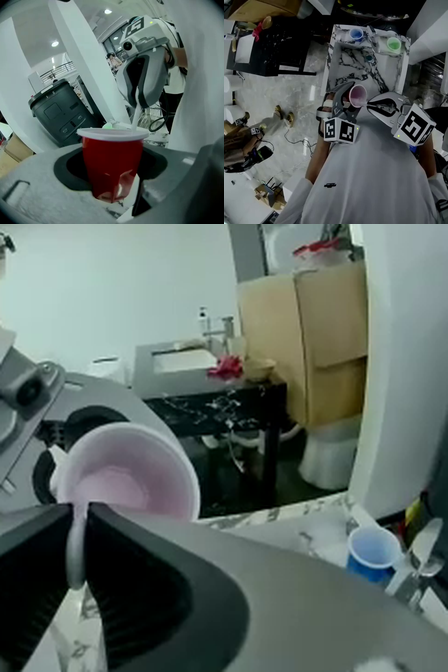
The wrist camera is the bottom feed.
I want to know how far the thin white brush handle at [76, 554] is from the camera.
approximately 9.9cm
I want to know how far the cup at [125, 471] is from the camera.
approximately 16.6cm
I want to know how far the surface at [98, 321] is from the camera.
approximately 256.6cm
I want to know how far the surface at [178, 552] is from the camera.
approximately 8.2cm
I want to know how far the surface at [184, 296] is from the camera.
approximately 272.3cm
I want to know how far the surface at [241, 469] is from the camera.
approximately 143.4cm
